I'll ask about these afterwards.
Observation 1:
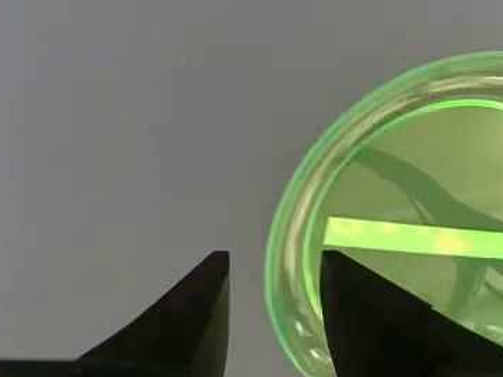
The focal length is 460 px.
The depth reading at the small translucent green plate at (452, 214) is twenty centimetres.
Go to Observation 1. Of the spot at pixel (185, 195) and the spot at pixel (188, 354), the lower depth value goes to the spot at pixel (188, 354).
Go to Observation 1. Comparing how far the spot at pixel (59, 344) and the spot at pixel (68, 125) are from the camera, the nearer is the spot at pixel (68, 125).
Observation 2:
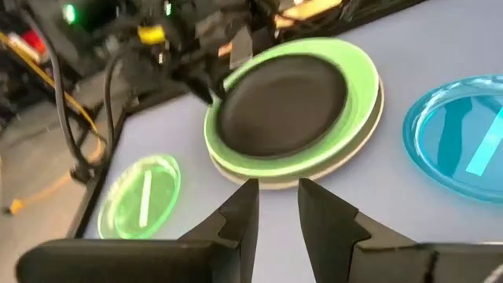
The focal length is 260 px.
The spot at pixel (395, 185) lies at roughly twenty-six centimetres from the camera.
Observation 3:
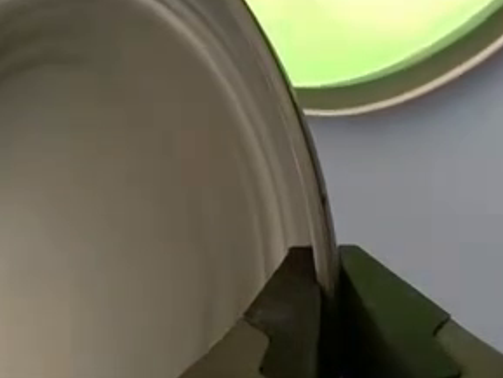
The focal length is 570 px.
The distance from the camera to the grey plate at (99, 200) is fifteen centimetres.
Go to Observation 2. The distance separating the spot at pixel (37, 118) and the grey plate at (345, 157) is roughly four hundred eighty-one centimetres.
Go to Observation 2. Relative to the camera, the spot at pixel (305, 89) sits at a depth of thirty-seven centimetres.
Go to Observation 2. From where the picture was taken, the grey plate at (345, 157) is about twenty-nine centimetres away.
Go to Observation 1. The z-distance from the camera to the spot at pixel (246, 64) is seventeen centimetres.
